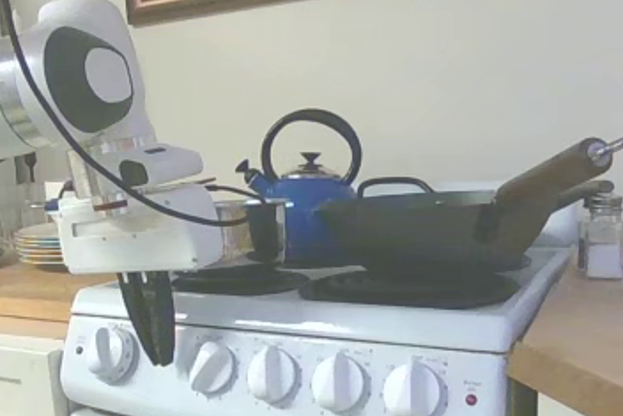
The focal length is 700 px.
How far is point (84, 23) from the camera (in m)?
0.59
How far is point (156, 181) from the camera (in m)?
0.60
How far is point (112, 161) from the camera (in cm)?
62.0
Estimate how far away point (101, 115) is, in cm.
55.8
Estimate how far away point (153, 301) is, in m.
0.67
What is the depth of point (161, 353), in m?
0.69
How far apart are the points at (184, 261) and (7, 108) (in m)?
0.19
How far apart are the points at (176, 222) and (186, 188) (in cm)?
3.3
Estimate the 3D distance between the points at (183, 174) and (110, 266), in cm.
13.5
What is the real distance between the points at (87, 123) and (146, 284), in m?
0.18
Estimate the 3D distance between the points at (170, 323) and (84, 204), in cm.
14.4
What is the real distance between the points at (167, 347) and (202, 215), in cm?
15.4
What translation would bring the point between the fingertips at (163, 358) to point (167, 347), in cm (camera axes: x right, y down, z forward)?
0.5, -1.2, -1.0
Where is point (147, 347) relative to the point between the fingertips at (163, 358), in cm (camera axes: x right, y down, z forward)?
-1.4, -1.2, -0.8
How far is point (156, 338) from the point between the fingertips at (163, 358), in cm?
3.0
